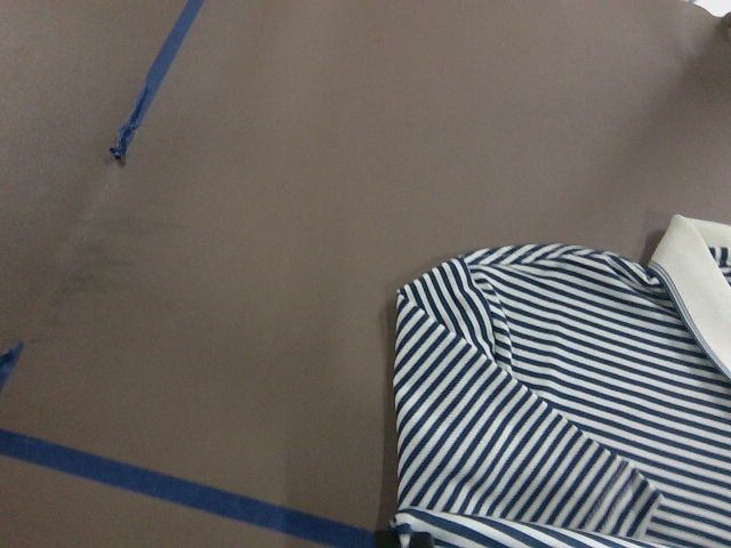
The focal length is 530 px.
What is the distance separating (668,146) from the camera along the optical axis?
347mm

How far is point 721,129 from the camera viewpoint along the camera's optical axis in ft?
1.175

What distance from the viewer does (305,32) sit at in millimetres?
346

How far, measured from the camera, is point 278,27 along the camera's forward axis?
34.5cm

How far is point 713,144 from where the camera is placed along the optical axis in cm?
35.2

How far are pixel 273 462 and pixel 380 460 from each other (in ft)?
0.164

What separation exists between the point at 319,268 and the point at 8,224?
0.161 m

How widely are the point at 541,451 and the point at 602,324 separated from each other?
0.081 meters

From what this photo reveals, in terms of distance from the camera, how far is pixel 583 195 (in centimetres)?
32.4

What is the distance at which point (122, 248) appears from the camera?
0.903 ft

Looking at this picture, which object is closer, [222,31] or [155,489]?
[155,489]

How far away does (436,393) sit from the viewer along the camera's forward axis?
0.858ft

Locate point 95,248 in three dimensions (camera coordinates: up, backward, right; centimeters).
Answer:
(1.5, -27.3, -13.9)

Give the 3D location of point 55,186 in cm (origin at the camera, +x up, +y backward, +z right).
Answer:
(4.8, -28.4, -16.6)

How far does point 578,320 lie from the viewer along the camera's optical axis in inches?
11.42

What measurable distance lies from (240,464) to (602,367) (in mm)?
190

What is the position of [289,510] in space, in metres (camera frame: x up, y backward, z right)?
(-0.104, -0.237, -0.034)

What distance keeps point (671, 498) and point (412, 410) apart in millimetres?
133

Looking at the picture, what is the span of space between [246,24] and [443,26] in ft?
0.435

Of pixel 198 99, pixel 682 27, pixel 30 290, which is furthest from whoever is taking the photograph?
pixel 682 27

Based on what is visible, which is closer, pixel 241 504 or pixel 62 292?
pixel 241 504

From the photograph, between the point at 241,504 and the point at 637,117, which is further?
the point at 637,117

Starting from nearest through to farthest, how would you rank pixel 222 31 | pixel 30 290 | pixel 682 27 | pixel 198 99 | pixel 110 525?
pixel 110 525
pixel 30 290
pixel 198 99
pixel 222 31
pixel 682 27
